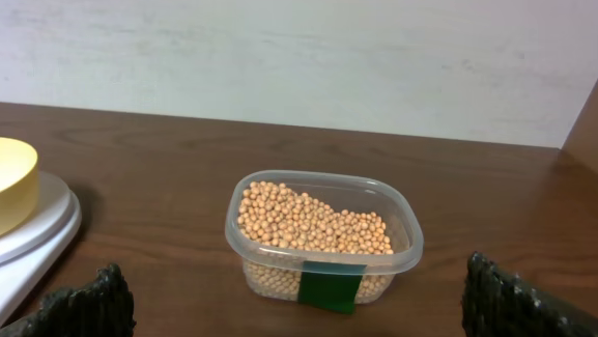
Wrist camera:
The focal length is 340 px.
Straight-line range from the fingertips to the white scale seen at (23, 247): 283 millimetres.
